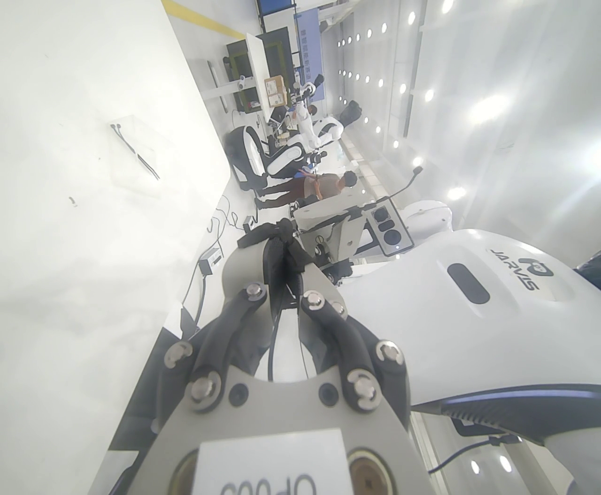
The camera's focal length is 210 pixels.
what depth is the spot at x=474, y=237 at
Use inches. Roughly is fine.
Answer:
The depth is 14 in.
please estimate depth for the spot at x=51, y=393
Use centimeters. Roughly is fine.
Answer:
21 cm or so.
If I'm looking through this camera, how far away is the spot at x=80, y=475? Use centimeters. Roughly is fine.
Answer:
Maybe 22 cm.
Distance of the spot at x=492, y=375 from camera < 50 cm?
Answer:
Yes.
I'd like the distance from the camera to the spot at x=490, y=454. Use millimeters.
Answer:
That's 2656 mm.
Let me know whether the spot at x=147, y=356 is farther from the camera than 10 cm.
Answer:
Yes.
